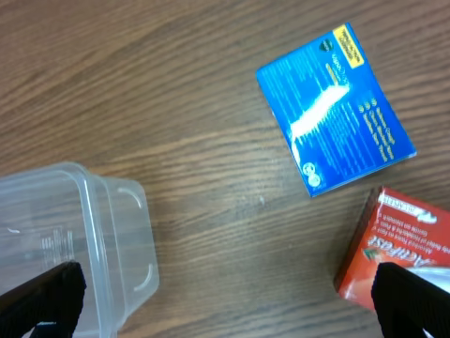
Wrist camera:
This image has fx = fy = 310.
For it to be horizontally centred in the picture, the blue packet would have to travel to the left.
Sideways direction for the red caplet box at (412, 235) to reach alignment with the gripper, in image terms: left.
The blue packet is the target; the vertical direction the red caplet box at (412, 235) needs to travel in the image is up.
